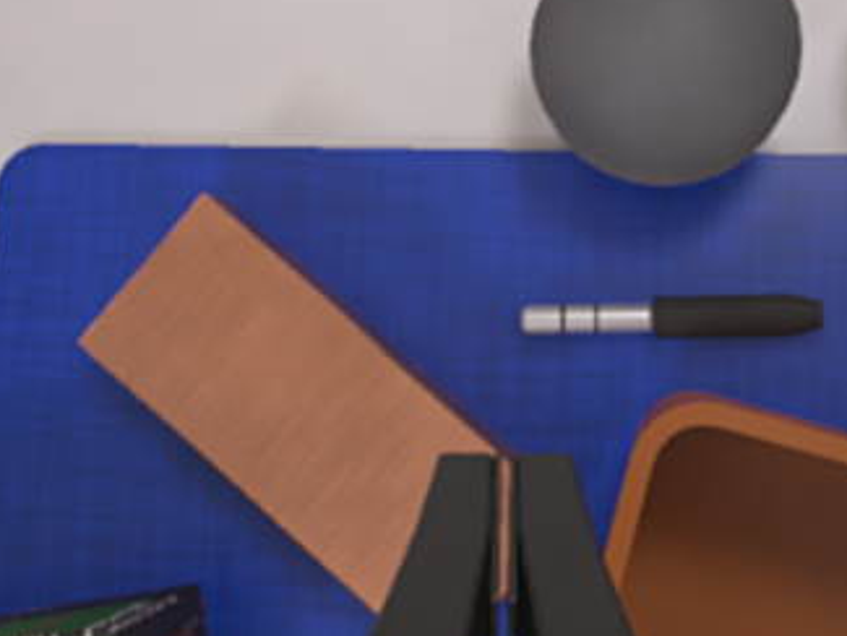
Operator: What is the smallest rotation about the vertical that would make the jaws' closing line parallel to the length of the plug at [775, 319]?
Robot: 2 degrees.
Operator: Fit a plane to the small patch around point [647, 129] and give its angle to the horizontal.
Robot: 48 degrees.
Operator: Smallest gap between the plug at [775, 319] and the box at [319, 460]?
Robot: 22 millimetres.
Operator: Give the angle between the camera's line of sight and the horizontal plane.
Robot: 79 degrees.
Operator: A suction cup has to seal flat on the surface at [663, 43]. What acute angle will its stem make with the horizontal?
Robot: 80 degrees.
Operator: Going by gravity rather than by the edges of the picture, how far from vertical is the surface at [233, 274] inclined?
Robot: 90 degrees.
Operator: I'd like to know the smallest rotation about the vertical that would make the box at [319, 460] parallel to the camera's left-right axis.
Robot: 40 degrees.
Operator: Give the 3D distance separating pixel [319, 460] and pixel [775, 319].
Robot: 105 millimetres.
